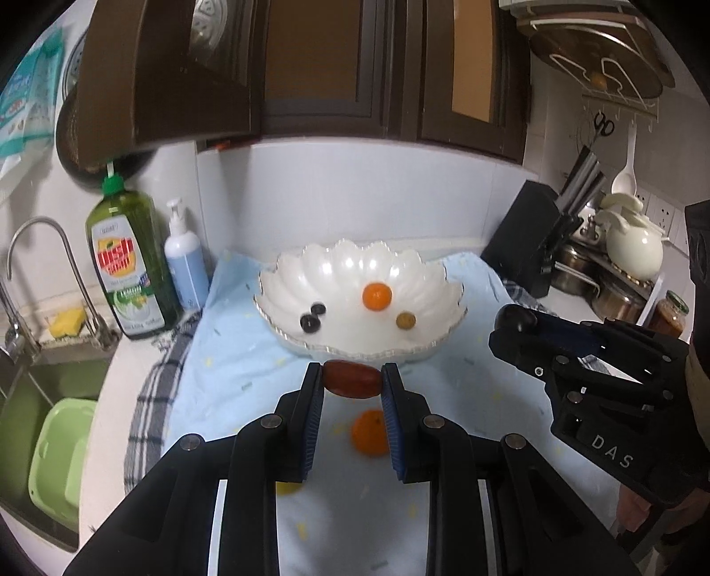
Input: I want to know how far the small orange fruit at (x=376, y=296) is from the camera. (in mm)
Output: 403
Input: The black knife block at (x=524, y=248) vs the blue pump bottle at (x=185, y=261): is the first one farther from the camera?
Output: Yes.
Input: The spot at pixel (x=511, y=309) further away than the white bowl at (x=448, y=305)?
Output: No.
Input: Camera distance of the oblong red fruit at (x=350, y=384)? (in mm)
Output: 114
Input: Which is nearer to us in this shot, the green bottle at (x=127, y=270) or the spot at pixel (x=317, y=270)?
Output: green bottle at (x=127, y=270)
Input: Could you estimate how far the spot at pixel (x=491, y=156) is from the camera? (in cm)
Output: 55.3
